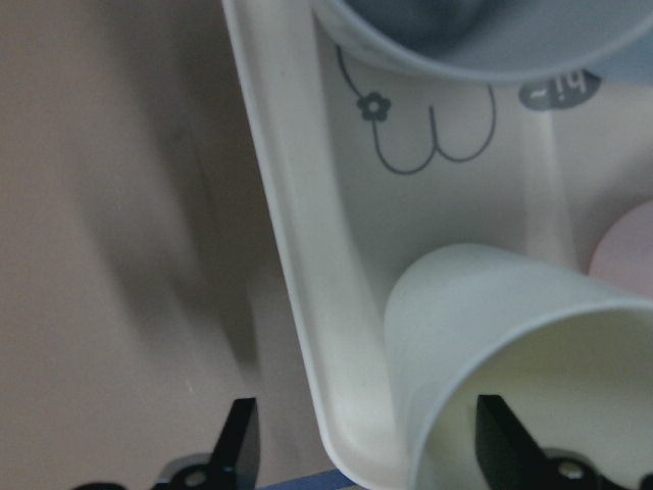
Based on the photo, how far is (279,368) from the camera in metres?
0.179

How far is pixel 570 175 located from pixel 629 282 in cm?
4.1

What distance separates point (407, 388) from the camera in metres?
0.123

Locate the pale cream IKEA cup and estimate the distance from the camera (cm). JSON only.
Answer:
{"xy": [490, 317], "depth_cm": 11.9}

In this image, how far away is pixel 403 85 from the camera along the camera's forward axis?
0.155 m

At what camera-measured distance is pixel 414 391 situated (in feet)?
0.389

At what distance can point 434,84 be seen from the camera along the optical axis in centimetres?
15.6

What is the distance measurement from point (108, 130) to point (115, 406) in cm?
10.2

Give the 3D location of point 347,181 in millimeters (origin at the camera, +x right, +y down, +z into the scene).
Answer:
(6, -22, 162)

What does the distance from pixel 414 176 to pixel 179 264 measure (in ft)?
0.288

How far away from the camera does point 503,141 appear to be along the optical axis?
162mm

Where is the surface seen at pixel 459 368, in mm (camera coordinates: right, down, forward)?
(31, 29, 113)

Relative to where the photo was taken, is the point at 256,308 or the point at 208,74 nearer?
the point at 208,74

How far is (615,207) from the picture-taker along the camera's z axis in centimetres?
17.0

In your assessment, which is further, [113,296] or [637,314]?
[113,296]

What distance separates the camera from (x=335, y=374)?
0.587 feet

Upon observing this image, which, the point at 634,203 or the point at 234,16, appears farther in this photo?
the point at 634,203

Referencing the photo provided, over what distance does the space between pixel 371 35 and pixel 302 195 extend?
0.093 meters
